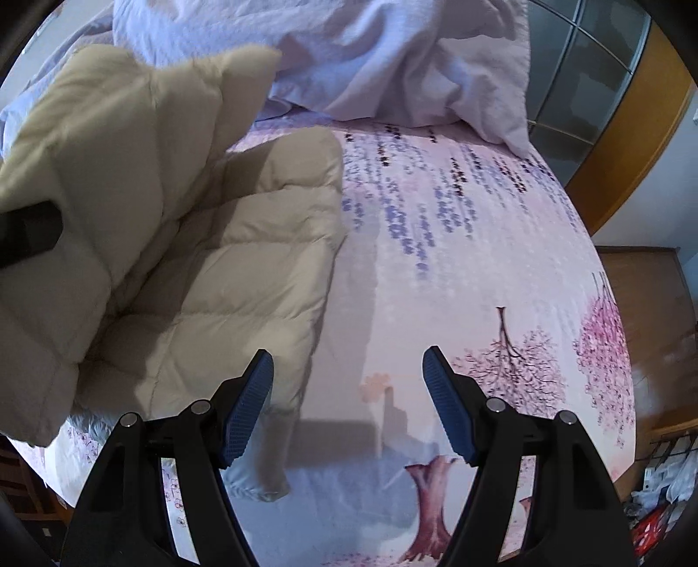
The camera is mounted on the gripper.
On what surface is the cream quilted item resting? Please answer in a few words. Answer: On the tree-patterned sheet.
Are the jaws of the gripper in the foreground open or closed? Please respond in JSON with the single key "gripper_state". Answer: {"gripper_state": "open"}
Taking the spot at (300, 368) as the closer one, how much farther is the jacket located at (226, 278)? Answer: About 2.5 centimetres
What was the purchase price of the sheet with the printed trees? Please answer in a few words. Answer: The photo cannot show that.
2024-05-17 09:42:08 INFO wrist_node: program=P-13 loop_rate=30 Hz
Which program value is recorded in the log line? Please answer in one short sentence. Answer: The recorded program value is P-13.
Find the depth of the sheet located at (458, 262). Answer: About 23.0 centimetres
